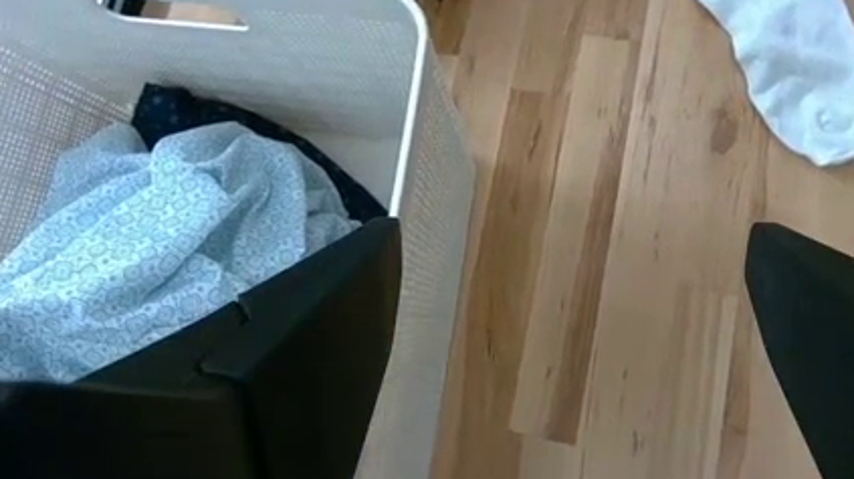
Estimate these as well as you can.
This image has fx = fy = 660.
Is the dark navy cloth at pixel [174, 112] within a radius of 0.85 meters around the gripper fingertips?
Yep.
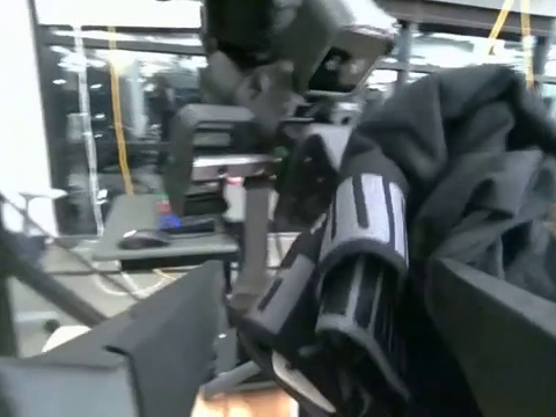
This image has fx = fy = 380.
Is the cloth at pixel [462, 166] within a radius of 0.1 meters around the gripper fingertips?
Yep.
